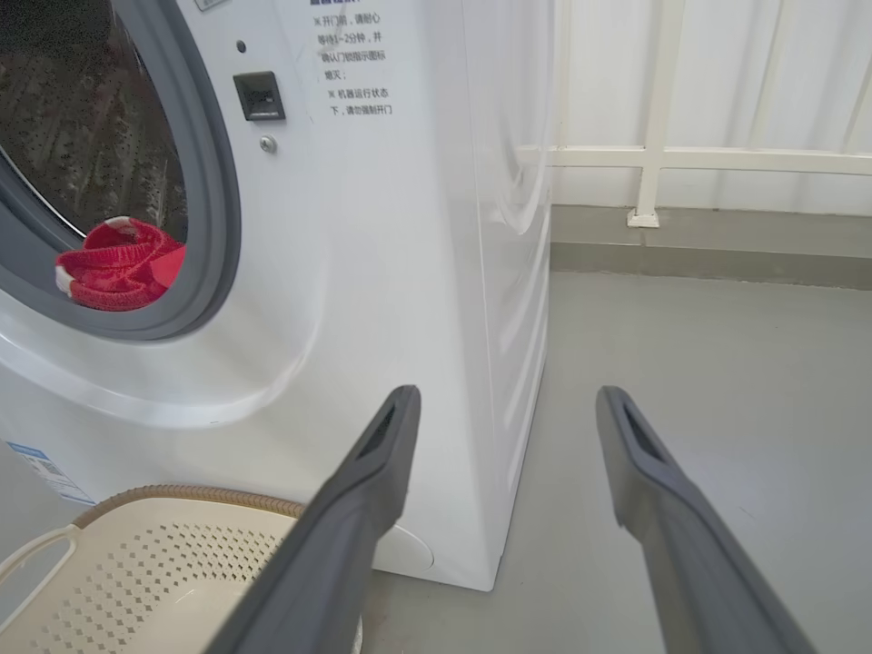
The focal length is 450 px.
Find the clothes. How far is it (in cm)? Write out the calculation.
Location: (122, 267)
Endpoints: (77, 302), (165, 233)
Apparent span = √((165 − 77)² + (302 − 233)²) = 112 px
Real span ≈ 8.8 cm
Depth = focal length × real span ÷ apparent span = 450 × 8.8 ÷ 112 = 35.4 cm
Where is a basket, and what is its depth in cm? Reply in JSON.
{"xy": [149, 563], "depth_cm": 46.0}
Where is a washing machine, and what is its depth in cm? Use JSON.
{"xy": [421, 273], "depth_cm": 23.6}
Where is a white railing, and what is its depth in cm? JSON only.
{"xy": [776, 164], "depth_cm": 95.8}
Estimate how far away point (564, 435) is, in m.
0.652
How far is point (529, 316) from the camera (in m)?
0.527
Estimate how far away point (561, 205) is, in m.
1.224
